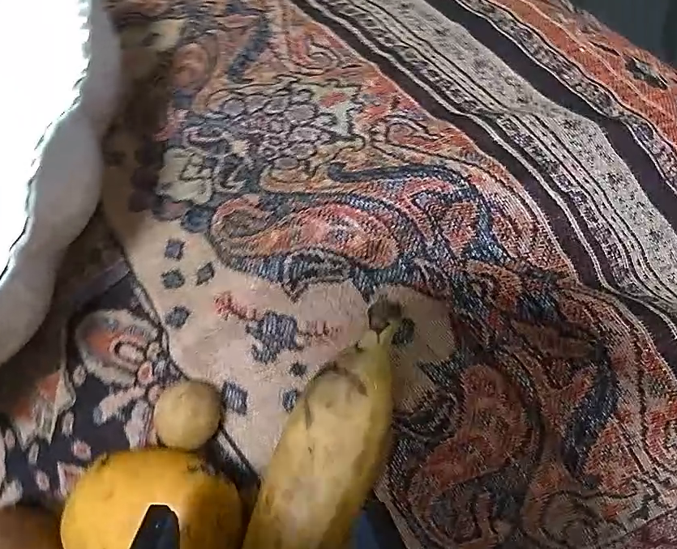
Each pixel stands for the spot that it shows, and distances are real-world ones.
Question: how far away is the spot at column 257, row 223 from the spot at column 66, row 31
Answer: 15.0 centimetres

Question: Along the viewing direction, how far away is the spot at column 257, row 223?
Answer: 17.4 centimetres

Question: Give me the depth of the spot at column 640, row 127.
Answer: 14.3 centimetres

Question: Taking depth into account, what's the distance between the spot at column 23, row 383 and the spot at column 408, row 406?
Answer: 17.2 centimetres

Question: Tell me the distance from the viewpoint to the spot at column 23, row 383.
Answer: 19.1 centimetres

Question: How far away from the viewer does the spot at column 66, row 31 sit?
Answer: 20.1 centimetres

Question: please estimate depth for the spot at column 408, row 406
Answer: 14.3 centimetres

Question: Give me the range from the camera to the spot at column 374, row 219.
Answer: 16.0 centimetres

